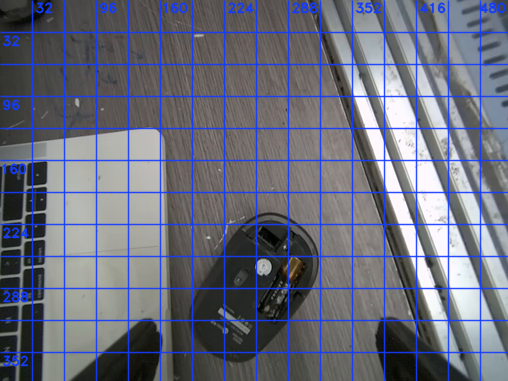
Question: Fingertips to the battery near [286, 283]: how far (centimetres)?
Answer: 5.4 cm

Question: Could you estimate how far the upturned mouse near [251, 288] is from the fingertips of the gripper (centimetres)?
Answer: 5.1 cm

